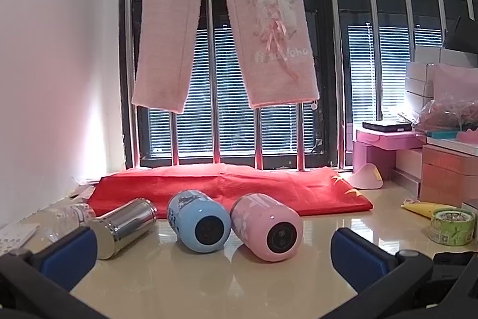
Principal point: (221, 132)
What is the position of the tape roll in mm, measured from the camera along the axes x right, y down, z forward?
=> (365, 126, 468)
